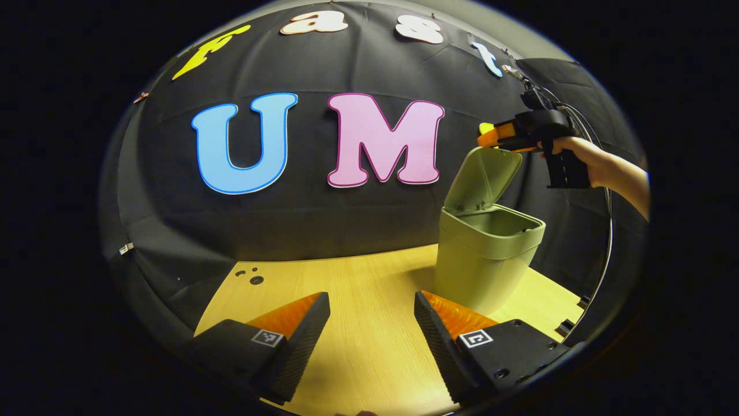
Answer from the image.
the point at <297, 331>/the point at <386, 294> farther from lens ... The point at <386, 294>.
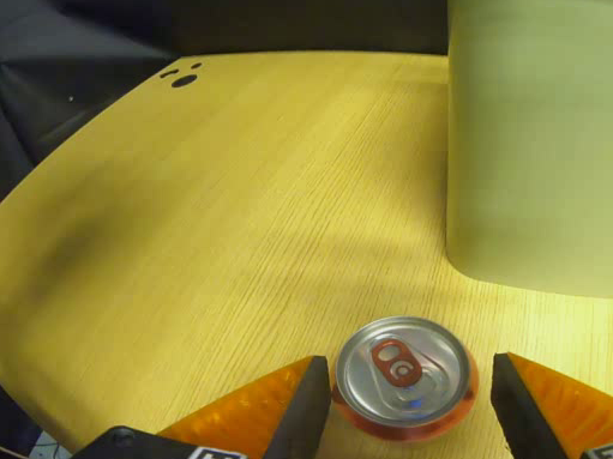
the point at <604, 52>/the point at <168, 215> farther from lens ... The point at <168, 215>.
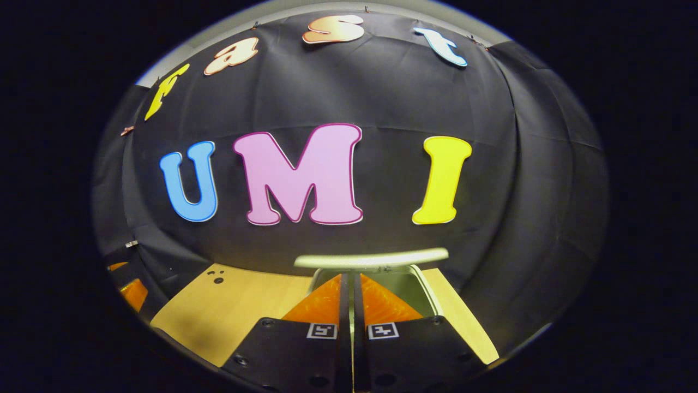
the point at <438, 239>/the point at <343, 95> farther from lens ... The point at <438, 239>.
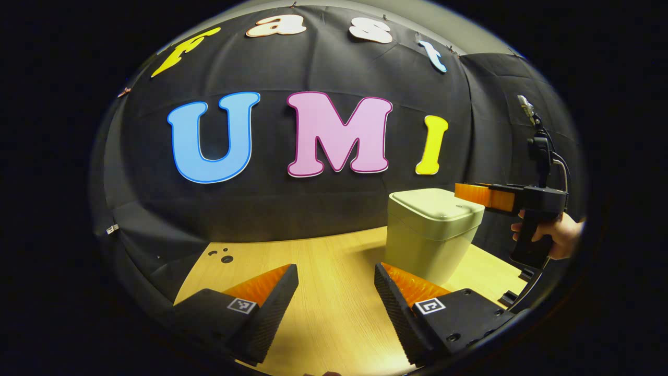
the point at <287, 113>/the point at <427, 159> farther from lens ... The point at <427, 159>.
